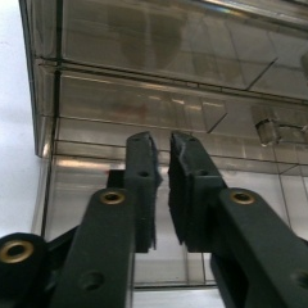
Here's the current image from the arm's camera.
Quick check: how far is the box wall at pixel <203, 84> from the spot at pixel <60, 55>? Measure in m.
0.052m.
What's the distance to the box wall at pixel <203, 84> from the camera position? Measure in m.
0.107m.
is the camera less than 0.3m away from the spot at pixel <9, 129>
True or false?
True.
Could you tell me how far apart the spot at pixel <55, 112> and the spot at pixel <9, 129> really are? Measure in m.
0.052m.
